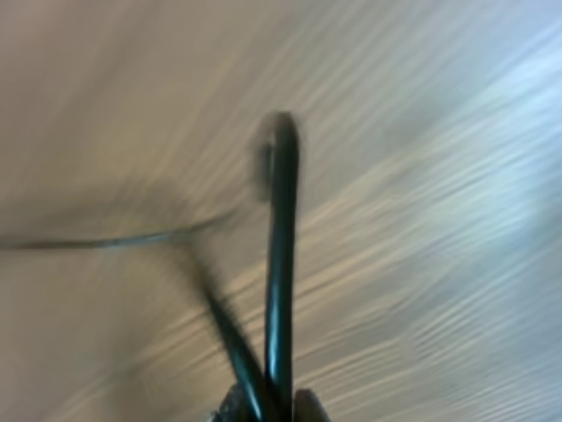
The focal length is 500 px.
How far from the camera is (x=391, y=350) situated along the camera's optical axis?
0.310 m

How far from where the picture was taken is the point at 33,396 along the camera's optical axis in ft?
1.859

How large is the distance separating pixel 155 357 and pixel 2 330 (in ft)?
0.880

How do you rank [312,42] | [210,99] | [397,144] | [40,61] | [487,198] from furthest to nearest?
[40,61], [210,99], [312,42], [397,144], [487,198]

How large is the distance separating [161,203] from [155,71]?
104mm

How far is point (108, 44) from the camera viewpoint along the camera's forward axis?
0.426m

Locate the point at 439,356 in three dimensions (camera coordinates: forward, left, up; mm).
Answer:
(292, -94, -86)

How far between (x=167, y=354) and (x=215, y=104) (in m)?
0.216

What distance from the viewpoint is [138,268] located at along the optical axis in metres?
0.437

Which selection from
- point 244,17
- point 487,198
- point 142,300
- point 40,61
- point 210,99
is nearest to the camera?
point 487,198

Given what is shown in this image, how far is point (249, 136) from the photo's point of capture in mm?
353

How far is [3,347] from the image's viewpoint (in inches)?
23.35

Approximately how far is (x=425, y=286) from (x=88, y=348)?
13.93 inches

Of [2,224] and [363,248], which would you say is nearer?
[363,248]

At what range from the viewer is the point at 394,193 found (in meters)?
0.297

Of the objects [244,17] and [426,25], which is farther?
[244,17]

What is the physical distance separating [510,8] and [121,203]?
0.330 metres

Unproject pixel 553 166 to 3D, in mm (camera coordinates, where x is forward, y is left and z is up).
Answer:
(249, -136, 22)

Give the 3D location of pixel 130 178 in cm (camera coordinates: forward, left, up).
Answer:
(42.9, 12.8, 2.7)

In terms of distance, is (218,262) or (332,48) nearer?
(332,48)

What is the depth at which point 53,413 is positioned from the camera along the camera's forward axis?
547 millimetres

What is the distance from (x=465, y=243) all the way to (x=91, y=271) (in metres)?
0.348

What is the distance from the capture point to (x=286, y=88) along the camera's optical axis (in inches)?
13.06
